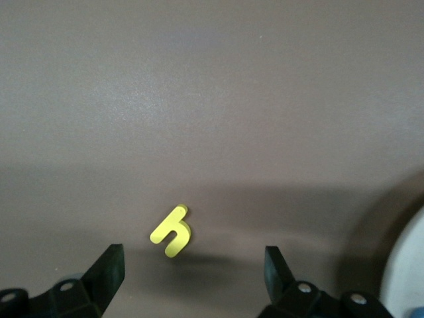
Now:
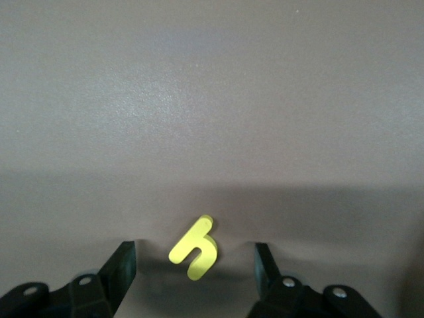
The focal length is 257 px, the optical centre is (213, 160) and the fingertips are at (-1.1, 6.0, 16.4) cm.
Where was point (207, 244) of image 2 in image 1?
[182, 228]
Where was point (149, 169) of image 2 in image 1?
[135, 165]
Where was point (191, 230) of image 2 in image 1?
[168, 217]
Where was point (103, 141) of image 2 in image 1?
[96, 140]
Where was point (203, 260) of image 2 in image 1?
[178, 241]
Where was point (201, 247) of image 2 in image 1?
[177, 230]
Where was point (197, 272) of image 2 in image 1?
[173, 251]
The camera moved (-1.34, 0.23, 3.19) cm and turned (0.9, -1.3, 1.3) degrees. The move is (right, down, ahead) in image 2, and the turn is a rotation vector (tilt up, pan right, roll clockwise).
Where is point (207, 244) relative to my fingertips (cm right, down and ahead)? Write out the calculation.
In image 1: (182, 228)
Lens distortion: small
Corrected for the turn = (182, 228) rotated by (-0.9, 1.3, -1.3) degrees = (189, 233)
Disparity in x = 189 − 207 = -18 px
Pixels from centre = 189 − 213 = -24 px
Depth = (focal length × move right − pixels from centre × move ahead) / disparity = (257 × (-1.34) − (-24) × 3.19) / (-18) = (-344.38 − (-76.56)) / (-18) = -267.82 / (-18) = 14.9 cm
Right of the camera = (x − centre x) × depth / focal length = (207 − 213) × 14.9 / 257 = -0.3 cm
Down from the camera = (y − centre y) × depth / focal length = (244 − 160) × 14.9 / 257 = 4.9 cm
From the fingertips = (right, down, depth) − fingertips = (-0.3, 4.9, 14.9) − (-1.1, 6.0, 16.4) = (0.8, -1.1, -1.5) cm
Would closing now pinch that exact spot? maybe
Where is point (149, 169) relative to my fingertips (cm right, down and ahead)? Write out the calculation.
In image 1: (135, 165)
Lens distortion: small
Corrected for the turn = (135, 165) rotated by (-0.9, 1.3, -1.3) degrees = (141, 171)
Disparity in x = 141 − 149 = -8 px, too small to triangulate
Depth by eye ≈ 15.8 cm
Right of the camera = (x − centre x) × depth / focal length = (149 − 213) × 15.8 / 257 = -3.9 cm
Down from the camera = (y − centre y) × depth / focal length = (169 − 160) × 15.8 / 257 = 0.6 cm
From the fingertips = (right, down, depth) − fingertips = (-3.9, 0.6, 15.8) − (-1.1, 6.0, 16.4) = (-2.8, -5.4, -0.6) cm
Would closing now pinch that exact spot? no
